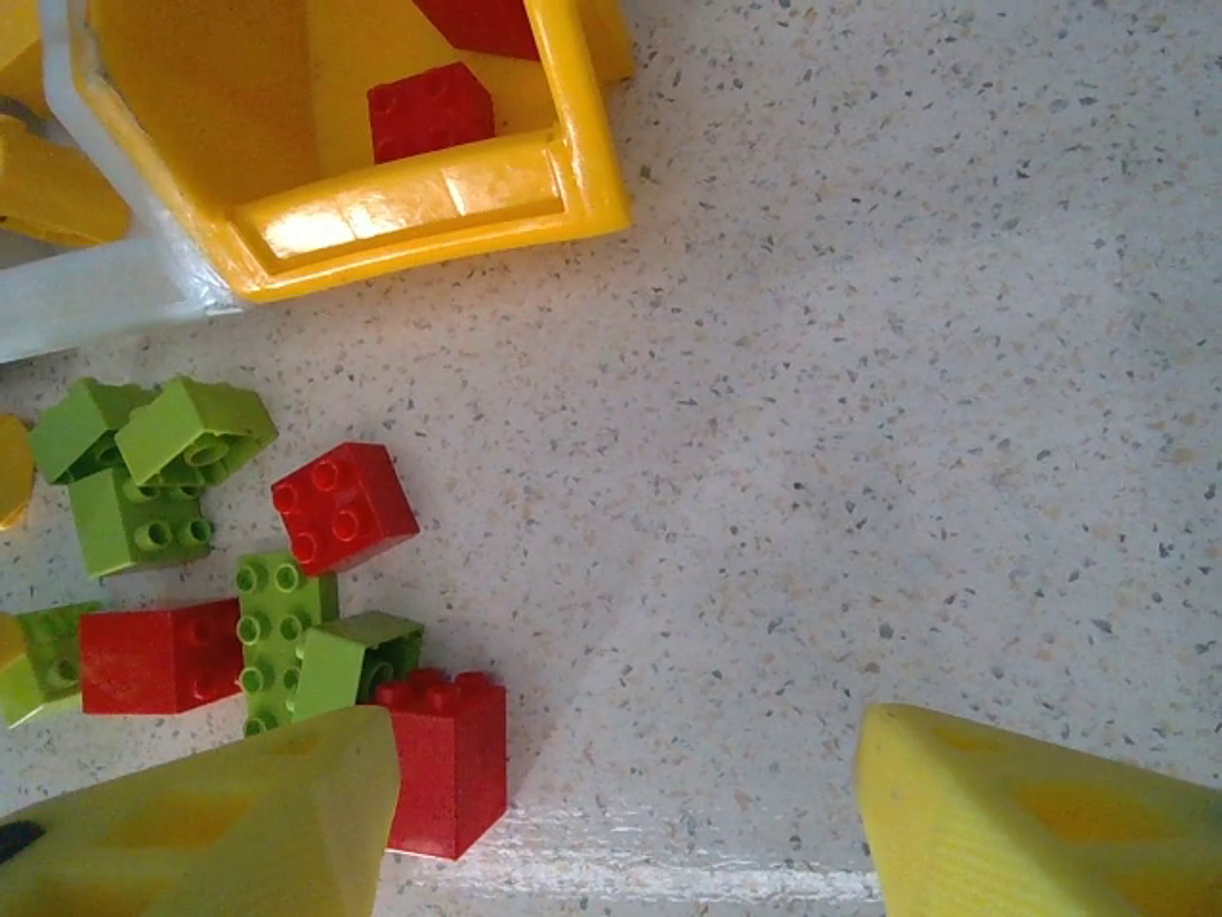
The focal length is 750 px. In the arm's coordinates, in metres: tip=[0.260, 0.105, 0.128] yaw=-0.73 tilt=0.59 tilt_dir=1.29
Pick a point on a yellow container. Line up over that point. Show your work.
Yellow container: at (231, 104)
Going straight down, the gripper lands at: (745, 616)
Error right in the picture ~ -0.132 m
Error up in the picture ~ 0.144 m
Picture right, in the arm's axes = (cos(yaw), sin(yaw)) = (cos(-0.73), sin(-0.73)) = (0.745, -0.667)
Picture up, in the arm's axes = (-sin(yaw), cos(yaw)) = (0.667, 0.745)
Move = error right * picture right + error up * picture up = -0.132 * (0.745, -0.667) + 0.144 * (0.667, 0.745) = (-0.002, 0.195) m
Target = tip + move = (0.260, 0.105) + (-0.002, 0.195) = (0.258, 0.300) m
Distance to move = sqrt((-0.002)**2 + 0.195**2) = 0.195 m
Lined up before moving (within 0.02 m)? 0.195 >= 0.02, so no
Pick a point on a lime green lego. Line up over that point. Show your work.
Lime green lego: at (197, 430)
Going straight down, the gripper lands at: (745, 616)
Error right in the picture ~ -0.157 m
Error up in the picture ~ 0.055 m
Picture right, in the arm's axes = (cos(yaw), sin(yaw)) = (cos(-0.73), sin(-0.73)) = (0.745, -0.667)
Picture up, in the arm's axes = (-sin(yaw), cos(yaw)) = (0.667, 0.745)
Move = error right * picture right + error up * picture up = -0.157 * (0.745, -0.667) + 0.055 * (0.667, 0.745) = (-0.080, 0.146) m
Target = tip + move = (0.260, 0.105) + (-0.080, 0.146) = (0.180, 0.251) m
Distance to move = sqrt((-0.080)**2 + 0.146**2) = 0.166 m
Lined up before moving (within 0.02 m)? 0.166 >= 0.02, so no
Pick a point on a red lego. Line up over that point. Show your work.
Red lego: at (346, 511)
Going straight down, the gripper lands at: (745, 616)
Error right in the picture ~ -0.111 m
Error up in the picture ~ 0.031 m
Picture right, in the arm's axes = (cos(yaw), sin(yaw)) = (cos(-0.73), sin(-0.73)) = (0.745, -0.667)
Picture up, in the arm's axes = (-sin(yaw), cos(yaw)) = (0.667, 0.745)
Move = error right * picture right + error up * picture up = -0.111 * (0.745, -0.667) + 0.031 * (0.667, 0.745) = (-0.062, 0.097) m
Target = tip + move = (0.260, 0.105) + (-0.062, 0.097) = (0.198, 0.202) m
Distance to move = sqrt((-0.062)**2 + 0.097**2) = 0.115 m
Lined up before moving (within 0.02 m)? 0.115 >= 0.02, so no
